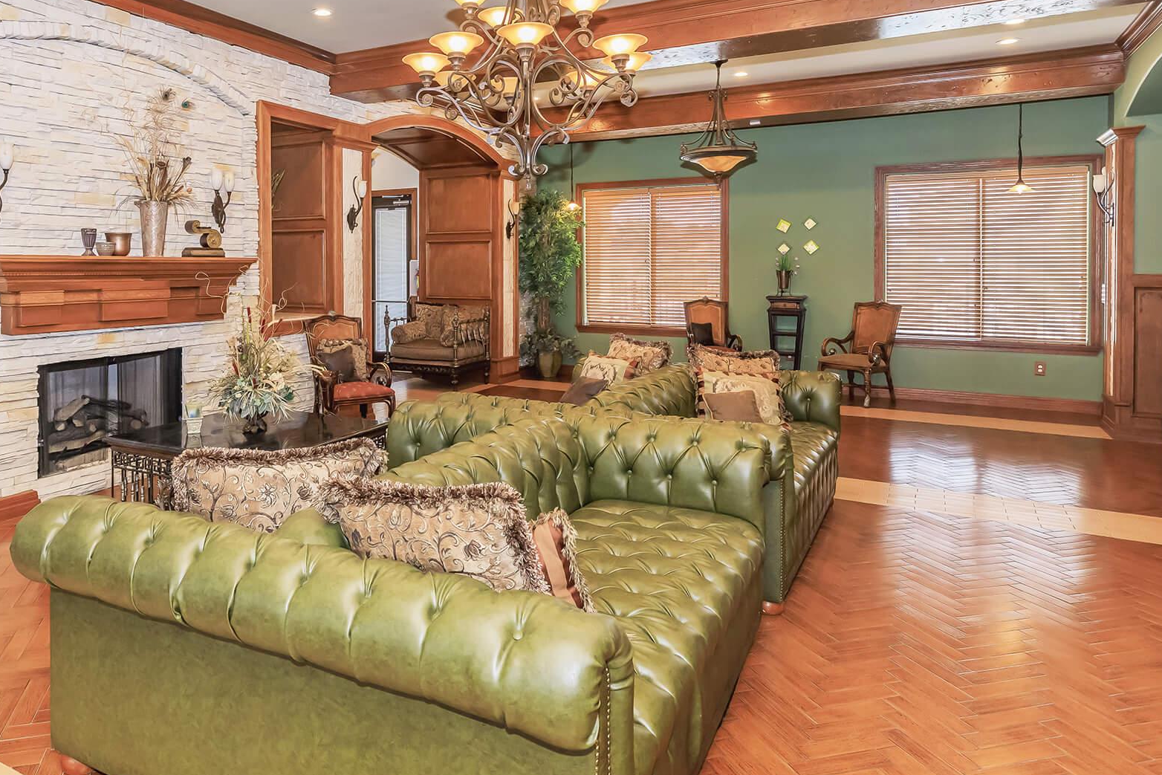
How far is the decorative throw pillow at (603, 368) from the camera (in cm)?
498.4
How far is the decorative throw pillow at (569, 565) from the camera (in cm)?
201.8
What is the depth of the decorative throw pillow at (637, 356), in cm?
518.4
